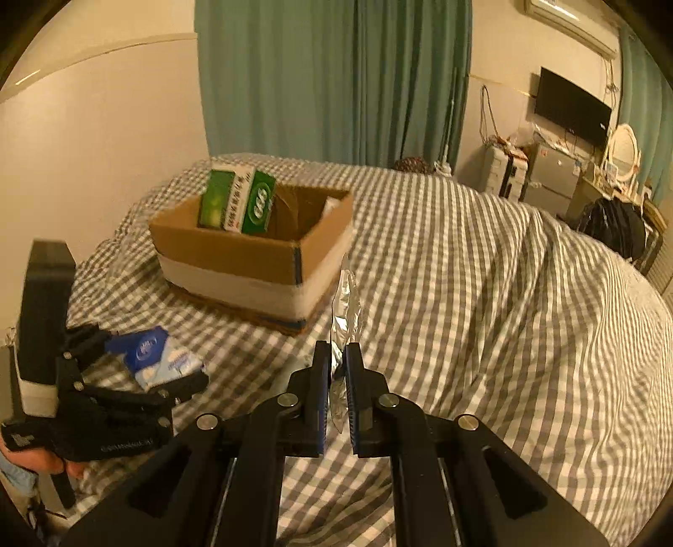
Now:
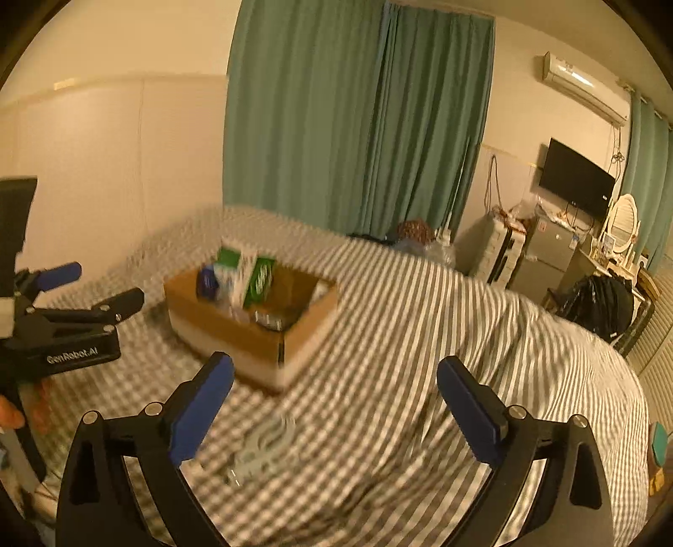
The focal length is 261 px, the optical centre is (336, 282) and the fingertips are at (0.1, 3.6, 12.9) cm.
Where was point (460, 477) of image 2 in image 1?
[541, 397]
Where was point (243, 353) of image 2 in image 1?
[252, 282]
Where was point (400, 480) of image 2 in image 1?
[468, 413]
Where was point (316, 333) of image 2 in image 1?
[333, 253]
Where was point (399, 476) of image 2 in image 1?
[465, 408]
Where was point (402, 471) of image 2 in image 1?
[467, 401]
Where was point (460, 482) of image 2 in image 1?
[543, 403]
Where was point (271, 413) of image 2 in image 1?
[294, 356]
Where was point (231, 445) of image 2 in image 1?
[250, 405]
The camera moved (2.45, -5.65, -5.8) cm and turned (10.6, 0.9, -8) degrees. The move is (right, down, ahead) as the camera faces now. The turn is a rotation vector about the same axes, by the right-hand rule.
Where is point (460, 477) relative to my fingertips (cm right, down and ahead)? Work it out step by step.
Same point in image 1: (541, 397)
Lens distortion: too large to triangulate
Depth ≈ 19.2 cm
Right of the camera ≈ 13.1 cm
Down from the camera ≈ 20.5 cm
From the fingertips = (right, down, depth) − fingertips = (13.1, 20.5, 19.2) − (0.1, 3.6, 12.9) = (13.0, 16.9, 6.3) cm
Would the fingertips close on that exact spot? no
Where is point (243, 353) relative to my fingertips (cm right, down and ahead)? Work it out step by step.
Same point in image 1: (252, 282)
Lens distortion: too large to triangulate
Depth ≈ 30.0 cm
Right of the camera ≈ -11.4 cm
Down from the camera ≈ 8.8 cm
From the fingertips = (right, down, depth) − fingertips = (-11.4, 8.8, 30.0) − (0.1, 3.6, 12.9) = (-11.5, 5.2, 17.1) cm
Would the fingertips close on that exact spot? no
